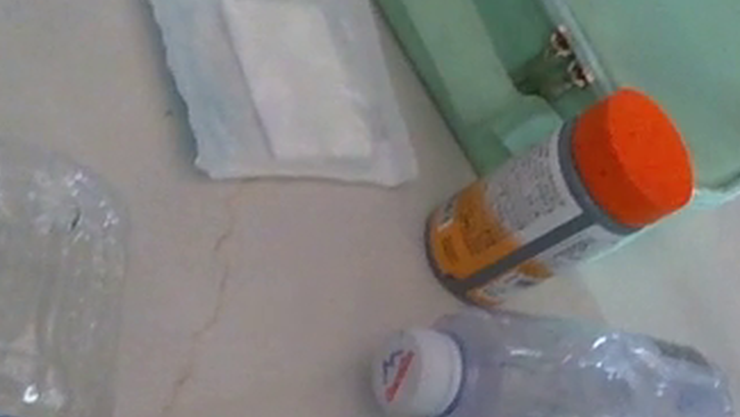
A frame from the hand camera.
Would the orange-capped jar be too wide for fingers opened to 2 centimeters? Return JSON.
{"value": true}
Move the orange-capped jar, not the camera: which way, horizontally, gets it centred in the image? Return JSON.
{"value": "left"}
